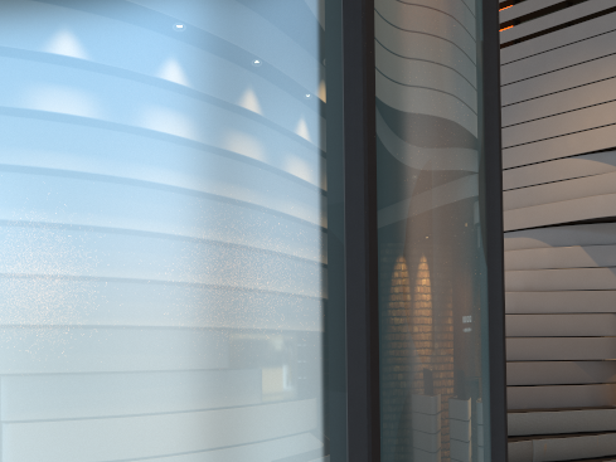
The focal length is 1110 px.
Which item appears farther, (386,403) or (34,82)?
(386,403)

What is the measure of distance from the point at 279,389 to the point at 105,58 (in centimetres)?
35

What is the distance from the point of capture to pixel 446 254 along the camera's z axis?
1.40m

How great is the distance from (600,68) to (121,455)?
8257mm

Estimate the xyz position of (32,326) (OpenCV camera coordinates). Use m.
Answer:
(-0.21, 0.07, 0.85)

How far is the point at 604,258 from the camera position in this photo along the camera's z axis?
28.3ft

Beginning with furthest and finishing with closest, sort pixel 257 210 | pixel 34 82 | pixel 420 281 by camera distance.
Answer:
pixel 420 281
pixel 257 210
pixel 34 82

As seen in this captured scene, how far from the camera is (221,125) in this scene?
1.01 meters

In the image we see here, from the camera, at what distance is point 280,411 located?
1.04 m

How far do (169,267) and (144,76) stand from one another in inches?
6.4

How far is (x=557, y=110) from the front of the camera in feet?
29.5

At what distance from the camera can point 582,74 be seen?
28.9 ft

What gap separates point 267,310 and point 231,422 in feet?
0.37

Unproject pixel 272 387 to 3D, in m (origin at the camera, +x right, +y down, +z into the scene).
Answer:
(-0.03, 0.15, 1.04)

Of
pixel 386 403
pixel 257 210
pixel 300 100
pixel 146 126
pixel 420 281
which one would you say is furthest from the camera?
pixel 420 281

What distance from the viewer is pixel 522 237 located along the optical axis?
920 cm

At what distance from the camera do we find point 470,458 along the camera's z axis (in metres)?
1.47

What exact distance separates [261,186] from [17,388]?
12.4 inches

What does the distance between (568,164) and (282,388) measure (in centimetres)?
814

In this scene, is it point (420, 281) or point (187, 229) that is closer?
point (187, 229)

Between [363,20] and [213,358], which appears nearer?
[213,358]

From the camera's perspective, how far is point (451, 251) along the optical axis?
4.66 feet

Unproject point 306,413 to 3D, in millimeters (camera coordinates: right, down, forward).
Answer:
(-1, 179, 1076)
